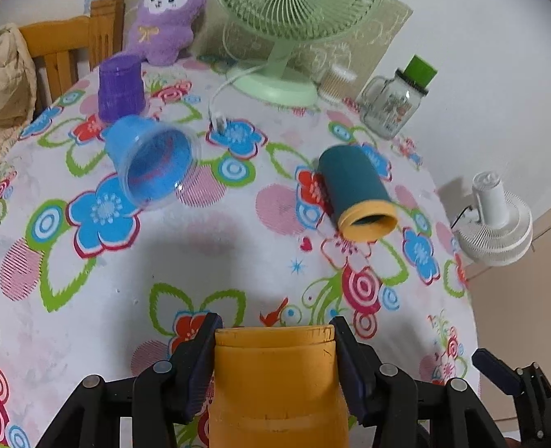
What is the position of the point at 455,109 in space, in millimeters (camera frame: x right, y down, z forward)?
(472, -323, 493)

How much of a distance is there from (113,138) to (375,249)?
296 millimetres

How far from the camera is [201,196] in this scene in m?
0.23

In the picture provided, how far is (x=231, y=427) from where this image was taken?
6.9cm

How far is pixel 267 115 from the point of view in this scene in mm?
354

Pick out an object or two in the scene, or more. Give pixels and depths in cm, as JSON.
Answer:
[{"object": "orange cup", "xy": [276, 402], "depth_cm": 7.2}, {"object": "blue cup", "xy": [151, 165], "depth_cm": 23.0}, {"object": "purple cup", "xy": [120, 87], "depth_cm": 22.1}]

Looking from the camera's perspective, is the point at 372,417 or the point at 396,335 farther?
the point at 396,335

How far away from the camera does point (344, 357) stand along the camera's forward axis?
0.273ft

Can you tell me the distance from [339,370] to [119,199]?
0.23 m

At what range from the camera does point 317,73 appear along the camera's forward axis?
1.580ft

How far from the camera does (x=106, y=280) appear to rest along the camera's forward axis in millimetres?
163

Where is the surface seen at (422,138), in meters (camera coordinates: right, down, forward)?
(0.407, -0.252, 0.591)

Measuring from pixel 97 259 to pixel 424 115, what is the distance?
2.363 ft

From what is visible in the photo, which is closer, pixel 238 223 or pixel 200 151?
pixel 238 223

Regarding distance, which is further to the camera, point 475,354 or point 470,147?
point 470,147

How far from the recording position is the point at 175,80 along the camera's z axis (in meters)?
0.35

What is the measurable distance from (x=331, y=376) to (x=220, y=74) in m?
0.48

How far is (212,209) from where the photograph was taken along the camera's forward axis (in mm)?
231
